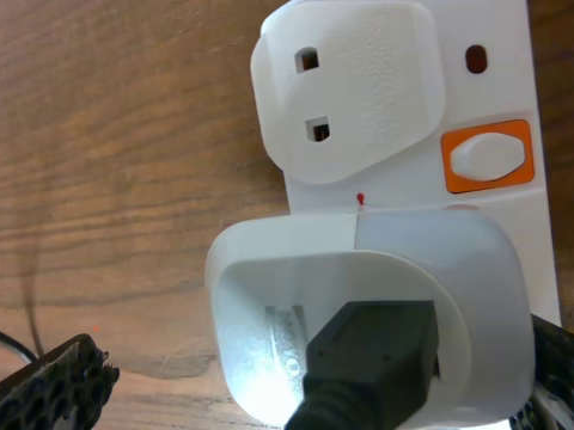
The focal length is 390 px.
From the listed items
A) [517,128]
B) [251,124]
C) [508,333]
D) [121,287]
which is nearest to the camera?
[508,333]

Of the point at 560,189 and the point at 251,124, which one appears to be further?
the point at 251,124

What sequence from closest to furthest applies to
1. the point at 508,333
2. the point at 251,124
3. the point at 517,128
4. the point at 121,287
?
1. the point at 508,333
2. the point at 517,128
3. the point at 251,124
4. the point at 121,287

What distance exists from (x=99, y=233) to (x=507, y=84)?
0.162 meters

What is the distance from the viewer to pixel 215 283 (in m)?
0.088

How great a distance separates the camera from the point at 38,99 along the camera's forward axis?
172mm

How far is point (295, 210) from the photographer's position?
4.42 inches

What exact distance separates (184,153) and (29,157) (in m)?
0.087

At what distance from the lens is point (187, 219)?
6.06 inches

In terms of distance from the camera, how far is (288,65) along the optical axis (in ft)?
0.339

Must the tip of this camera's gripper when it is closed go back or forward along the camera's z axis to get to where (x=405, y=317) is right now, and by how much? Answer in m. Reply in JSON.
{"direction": "back", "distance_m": 0.031}

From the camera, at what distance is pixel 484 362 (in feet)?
0.228

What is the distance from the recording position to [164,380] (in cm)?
17.2

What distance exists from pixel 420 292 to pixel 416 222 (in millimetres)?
14

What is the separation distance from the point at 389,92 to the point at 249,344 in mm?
68

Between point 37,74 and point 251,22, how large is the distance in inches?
4.17

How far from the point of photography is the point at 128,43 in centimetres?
15.1

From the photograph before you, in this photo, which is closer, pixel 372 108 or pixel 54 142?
pixel 372 108

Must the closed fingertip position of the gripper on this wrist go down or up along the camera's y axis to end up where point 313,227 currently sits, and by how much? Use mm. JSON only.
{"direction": "up", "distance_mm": 32}

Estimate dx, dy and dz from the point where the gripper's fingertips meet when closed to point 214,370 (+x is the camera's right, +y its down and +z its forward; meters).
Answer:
(-0.028, 0.031, 0.066)

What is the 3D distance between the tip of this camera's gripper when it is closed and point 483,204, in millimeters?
62

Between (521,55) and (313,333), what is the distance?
80 mm

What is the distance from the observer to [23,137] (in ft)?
0.587

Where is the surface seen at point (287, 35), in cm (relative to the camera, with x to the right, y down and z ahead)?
(0.0, -4.8, 10.3)

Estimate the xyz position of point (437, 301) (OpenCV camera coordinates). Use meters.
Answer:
(0.027, 0.015, 0.070)

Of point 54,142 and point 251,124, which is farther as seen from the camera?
point 54,142

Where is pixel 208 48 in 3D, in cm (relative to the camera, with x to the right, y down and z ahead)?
(-2.8, -6.0, 13.9)
